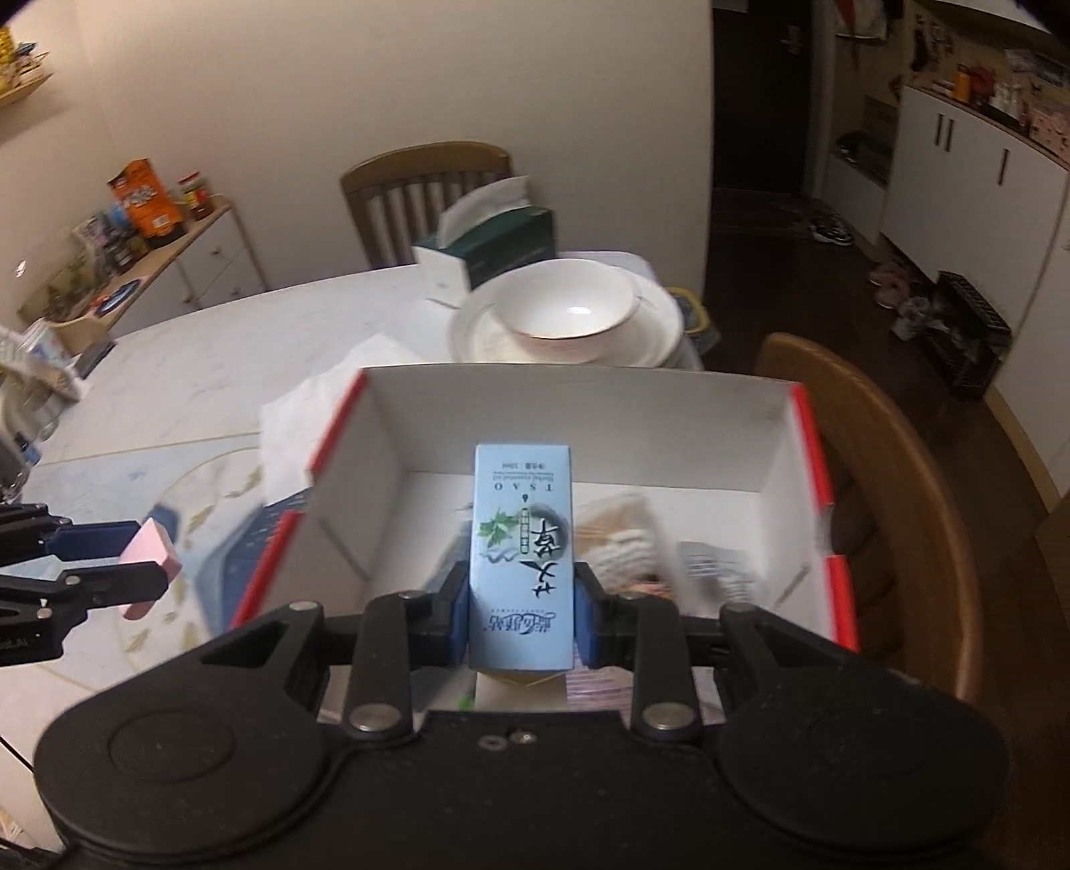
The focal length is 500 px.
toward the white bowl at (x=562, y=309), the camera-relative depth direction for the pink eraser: farther
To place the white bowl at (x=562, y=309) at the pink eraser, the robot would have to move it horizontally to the left in the image.
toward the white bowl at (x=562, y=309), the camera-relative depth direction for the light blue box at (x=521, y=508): farther
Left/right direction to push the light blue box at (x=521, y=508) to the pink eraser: left.
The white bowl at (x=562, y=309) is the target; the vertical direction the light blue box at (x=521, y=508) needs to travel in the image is up.
